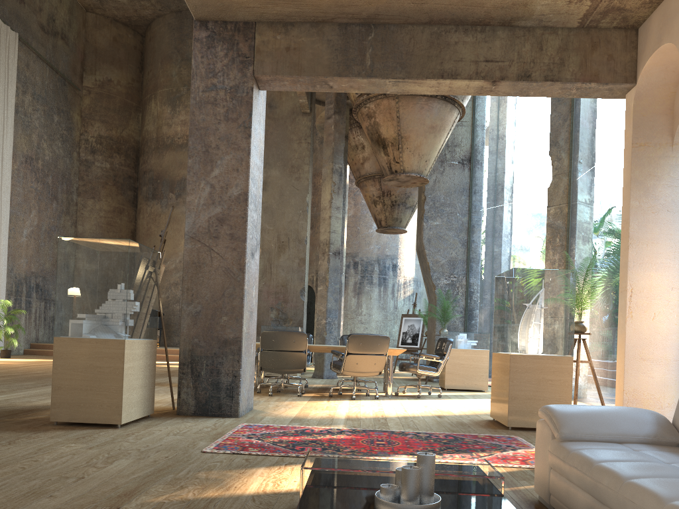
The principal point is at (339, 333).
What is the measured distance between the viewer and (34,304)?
17.3 metres

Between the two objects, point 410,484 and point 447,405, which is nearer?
point 410,484

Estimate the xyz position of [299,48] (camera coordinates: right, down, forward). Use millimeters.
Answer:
(-388, -2755, 5640)

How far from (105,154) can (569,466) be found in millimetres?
20923

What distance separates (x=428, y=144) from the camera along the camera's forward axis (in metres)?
9.89

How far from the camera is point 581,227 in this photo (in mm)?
24882

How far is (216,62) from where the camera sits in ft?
18.6

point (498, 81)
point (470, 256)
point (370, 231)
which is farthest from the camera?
point (470, 256)

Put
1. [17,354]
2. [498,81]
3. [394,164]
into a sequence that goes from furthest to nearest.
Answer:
[17,354] → [394,164] → [498,81]

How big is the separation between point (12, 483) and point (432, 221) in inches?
402

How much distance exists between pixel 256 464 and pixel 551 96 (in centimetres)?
470

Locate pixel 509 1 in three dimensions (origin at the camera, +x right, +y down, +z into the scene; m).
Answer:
(1.51, -2.94, 5.17)

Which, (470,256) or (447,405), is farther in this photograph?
(470,256)

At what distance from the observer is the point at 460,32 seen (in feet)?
18.3

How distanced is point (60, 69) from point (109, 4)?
9.88 ft

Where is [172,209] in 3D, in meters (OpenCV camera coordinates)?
(-1.73, -1.28, 6.02)

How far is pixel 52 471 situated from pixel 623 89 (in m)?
5.86

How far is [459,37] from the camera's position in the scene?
220 inches

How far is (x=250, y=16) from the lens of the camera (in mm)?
5582

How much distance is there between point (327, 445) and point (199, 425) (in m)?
1.36

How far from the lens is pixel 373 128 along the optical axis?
1003 centimetres

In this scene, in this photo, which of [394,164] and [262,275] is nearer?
[394,164]

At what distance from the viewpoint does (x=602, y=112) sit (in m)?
13.3
